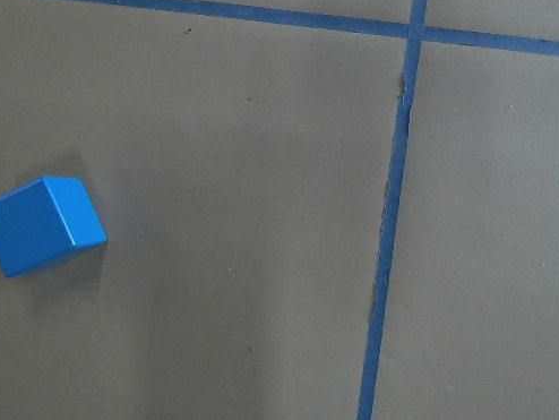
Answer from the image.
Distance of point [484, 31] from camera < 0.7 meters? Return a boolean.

true

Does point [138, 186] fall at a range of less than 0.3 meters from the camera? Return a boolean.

false

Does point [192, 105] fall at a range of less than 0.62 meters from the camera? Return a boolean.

true

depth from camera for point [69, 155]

0.385 meters

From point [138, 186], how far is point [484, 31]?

0.266 meters

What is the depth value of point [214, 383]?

0.377 meters

